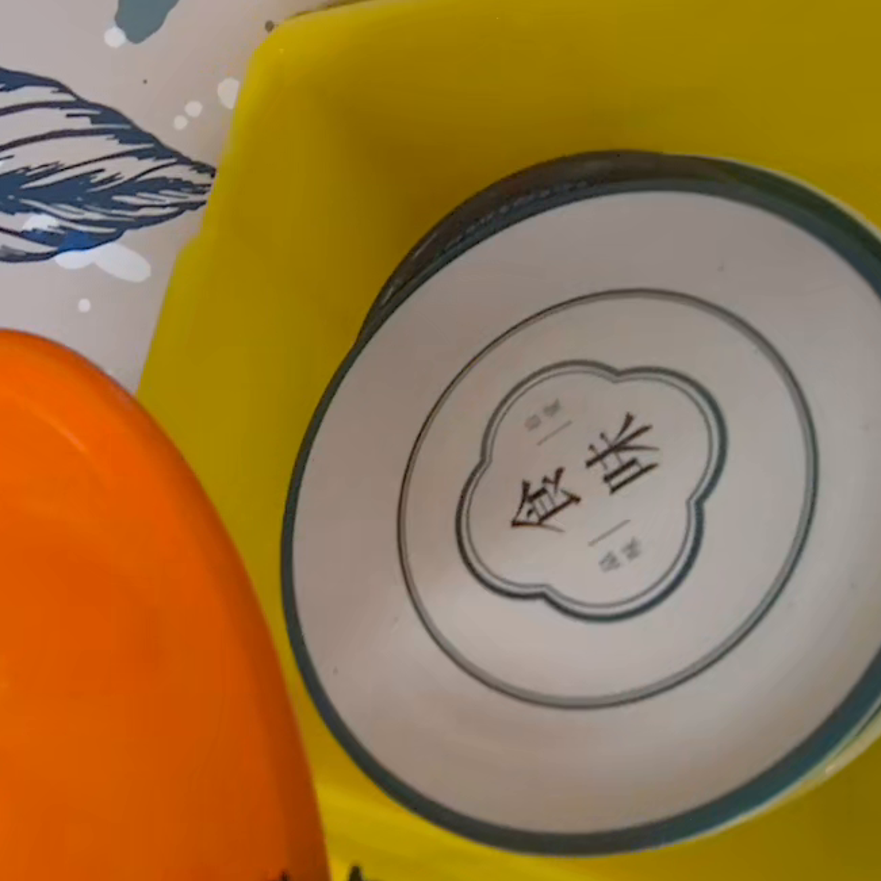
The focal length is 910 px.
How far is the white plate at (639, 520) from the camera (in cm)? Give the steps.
Real span: about 17.6 cm
Opposite edges: (476, 838), (801, 187)
Span in pixels = sqrt((801 - 476)^2 + (838 - 187)^2) = 728 px
Depth = focal length * real span / span in pixels = 910 * 17.6 / 728 = 22.0 cm
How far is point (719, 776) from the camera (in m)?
0.197
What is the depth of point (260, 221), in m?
0.311
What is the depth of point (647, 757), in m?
0.207
